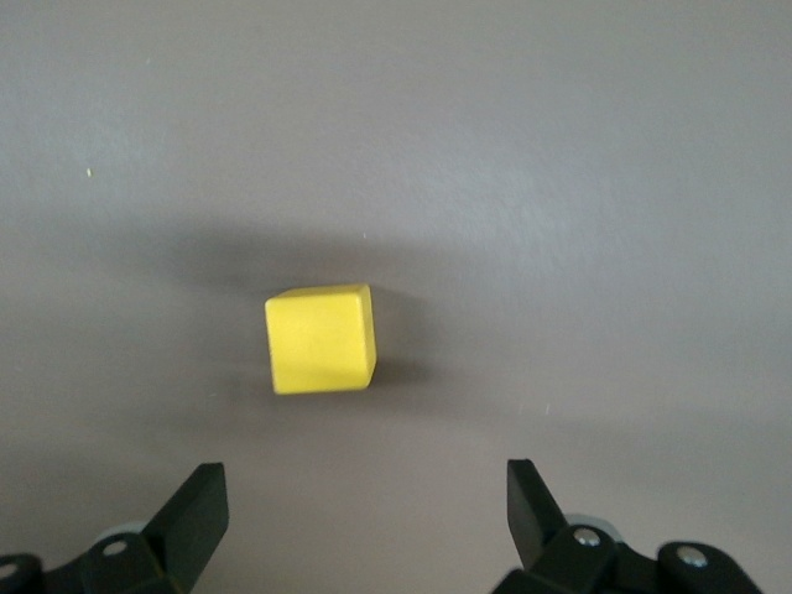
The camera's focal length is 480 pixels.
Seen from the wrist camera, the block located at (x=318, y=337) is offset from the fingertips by 3.0 centimeters left.
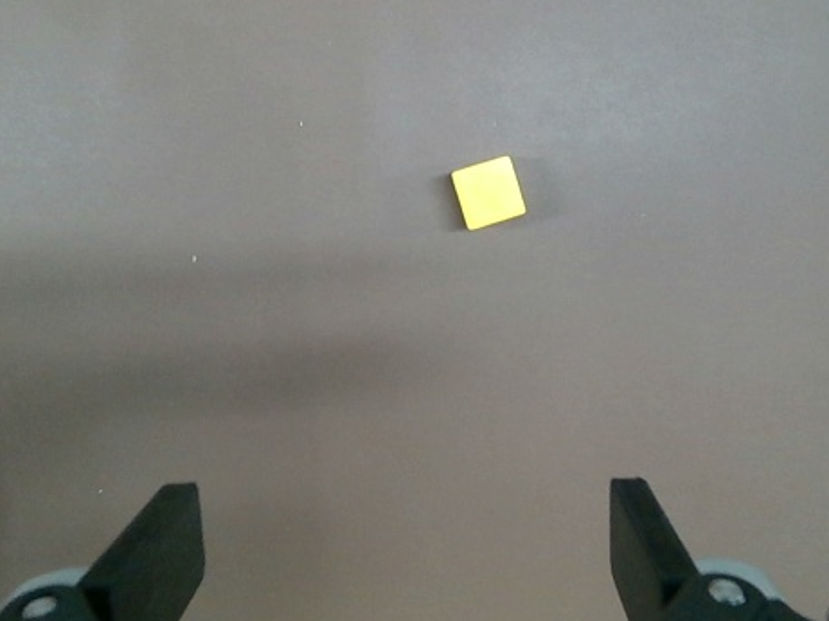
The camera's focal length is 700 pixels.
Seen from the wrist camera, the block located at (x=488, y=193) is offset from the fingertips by 4.5 centimeters right.
